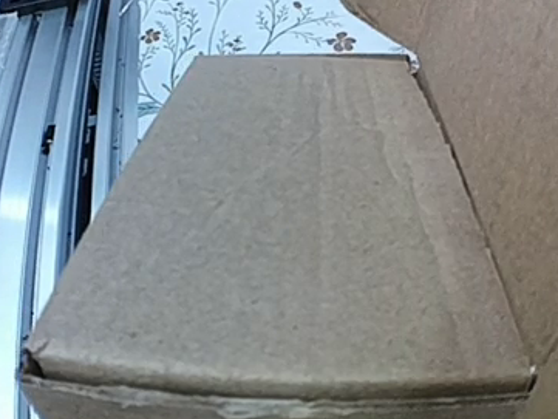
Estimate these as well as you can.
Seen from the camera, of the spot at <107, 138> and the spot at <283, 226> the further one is the spot at <107, 138>.
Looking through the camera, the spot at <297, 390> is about fifty-one millimetres away.
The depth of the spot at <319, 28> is three hundred thirty-seven millimetres.
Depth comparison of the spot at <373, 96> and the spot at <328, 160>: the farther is the spot at <373, 96>.
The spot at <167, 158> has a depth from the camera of eighty-seven millimetres.
